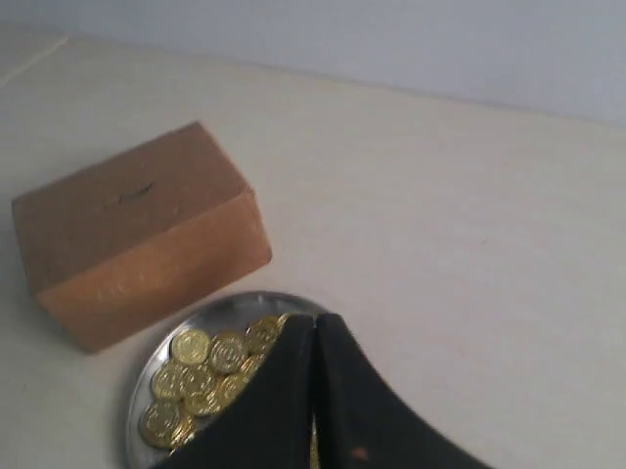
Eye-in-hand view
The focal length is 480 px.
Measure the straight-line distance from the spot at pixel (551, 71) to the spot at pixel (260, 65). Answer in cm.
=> 40.9 cm.
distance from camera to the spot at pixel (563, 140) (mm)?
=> 558 mm.
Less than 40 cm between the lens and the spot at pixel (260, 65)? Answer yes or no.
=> No.
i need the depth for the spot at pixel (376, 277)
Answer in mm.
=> 464 mm.
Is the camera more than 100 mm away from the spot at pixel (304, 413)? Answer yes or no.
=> No.
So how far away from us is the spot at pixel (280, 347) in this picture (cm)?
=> 9.7 cm.
